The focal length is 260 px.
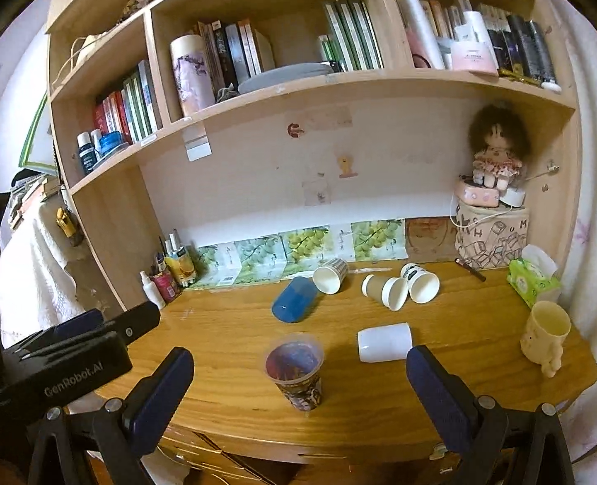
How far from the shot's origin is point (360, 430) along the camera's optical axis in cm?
28.6

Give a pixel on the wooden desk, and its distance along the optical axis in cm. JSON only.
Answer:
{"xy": [387, 406], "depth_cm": 31.3}

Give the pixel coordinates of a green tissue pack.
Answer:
[535, 282]

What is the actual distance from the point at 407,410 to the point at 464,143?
2.148ft

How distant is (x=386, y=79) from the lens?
0.294 meters

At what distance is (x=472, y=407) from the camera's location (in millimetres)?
56

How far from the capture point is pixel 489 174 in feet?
1.618

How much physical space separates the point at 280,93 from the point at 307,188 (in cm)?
37.7

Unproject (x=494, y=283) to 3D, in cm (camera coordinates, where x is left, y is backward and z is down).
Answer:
(-48.7, -49.1, 8.4)

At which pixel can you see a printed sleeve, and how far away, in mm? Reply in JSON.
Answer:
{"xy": [296, 369], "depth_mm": 369}

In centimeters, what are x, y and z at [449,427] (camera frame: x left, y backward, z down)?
(-5.2, -5.8, 6.1)

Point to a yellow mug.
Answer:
(546, 338)

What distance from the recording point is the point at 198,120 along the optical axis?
36.0cm

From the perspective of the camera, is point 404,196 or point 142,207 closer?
point 404,196

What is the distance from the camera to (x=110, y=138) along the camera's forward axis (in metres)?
0.482

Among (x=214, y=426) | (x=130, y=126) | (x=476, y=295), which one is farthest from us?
(x=130, y=126)

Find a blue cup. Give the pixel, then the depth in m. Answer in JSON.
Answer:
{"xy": [295, 301], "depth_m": 0.542}

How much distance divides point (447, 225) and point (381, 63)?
490 millimetres

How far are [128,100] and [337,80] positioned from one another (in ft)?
1.731

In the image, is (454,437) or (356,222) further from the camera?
(356,222)

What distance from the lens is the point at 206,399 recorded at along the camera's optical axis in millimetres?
384

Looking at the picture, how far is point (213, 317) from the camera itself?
0.619m

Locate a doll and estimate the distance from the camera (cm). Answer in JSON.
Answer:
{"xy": [498, 157], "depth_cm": 46.0}
